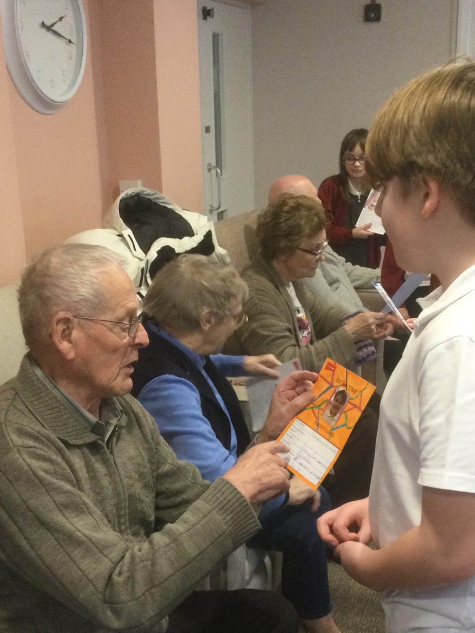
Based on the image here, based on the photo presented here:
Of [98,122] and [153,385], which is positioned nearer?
[153,385]

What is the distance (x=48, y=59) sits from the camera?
9.97ft

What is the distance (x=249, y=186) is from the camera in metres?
5.54

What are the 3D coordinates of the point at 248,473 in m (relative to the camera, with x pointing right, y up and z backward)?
(0.02, -0.27, -1.39)

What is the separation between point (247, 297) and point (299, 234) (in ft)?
1.98

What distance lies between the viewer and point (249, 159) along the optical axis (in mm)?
5536

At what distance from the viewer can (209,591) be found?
1625mm

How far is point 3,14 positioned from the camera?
9.05 feet

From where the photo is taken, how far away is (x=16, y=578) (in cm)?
127

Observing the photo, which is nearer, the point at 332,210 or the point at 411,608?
the point at 411,608

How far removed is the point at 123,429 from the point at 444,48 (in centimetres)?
444

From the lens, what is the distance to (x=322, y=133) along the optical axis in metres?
5.48

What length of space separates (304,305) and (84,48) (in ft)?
4.45

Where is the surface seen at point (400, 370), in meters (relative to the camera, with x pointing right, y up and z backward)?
(0.19, -0.06, -0.96)

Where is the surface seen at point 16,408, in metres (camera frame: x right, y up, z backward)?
(-0.35, -0.14, -1.28)

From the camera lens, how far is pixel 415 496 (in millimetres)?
967

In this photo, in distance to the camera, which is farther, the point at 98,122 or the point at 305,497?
the point at 98,122

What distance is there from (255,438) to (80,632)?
0.92 meters

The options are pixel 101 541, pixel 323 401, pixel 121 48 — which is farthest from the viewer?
pixel 121 48

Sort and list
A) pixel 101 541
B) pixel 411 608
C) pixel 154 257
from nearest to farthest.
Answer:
pixel 411 608
pixel 101 541
pixel 154 257

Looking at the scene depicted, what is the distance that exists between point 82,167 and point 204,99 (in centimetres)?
161

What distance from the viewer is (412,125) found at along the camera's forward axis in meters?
0.90

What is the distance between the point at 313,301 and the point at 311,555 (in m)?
1.24
